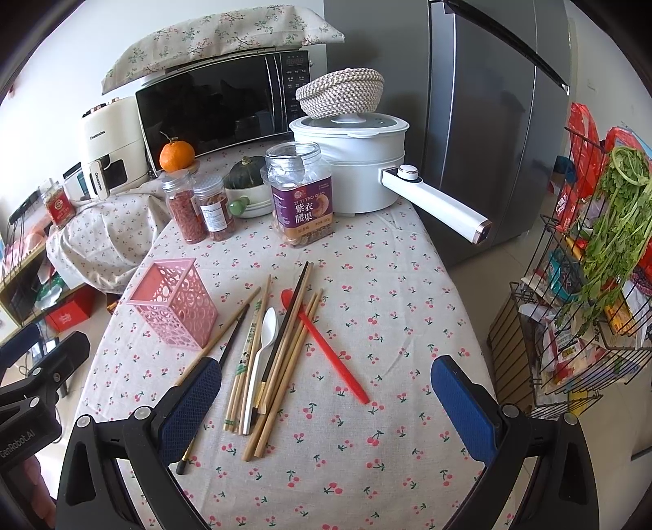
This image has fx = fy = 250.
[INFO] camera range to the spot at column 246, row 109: 49.0 cm
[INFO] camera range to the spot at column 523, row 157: 55.4 cm
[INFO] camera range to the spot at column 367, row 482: 18.1 cm
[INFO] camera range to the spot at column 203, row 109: 44.1 cm
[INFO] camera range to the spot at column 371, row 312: 32.8 cm
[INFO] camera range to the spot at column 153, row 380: 26.1 cm
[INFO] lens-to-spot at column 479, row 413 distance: 6.4 cm
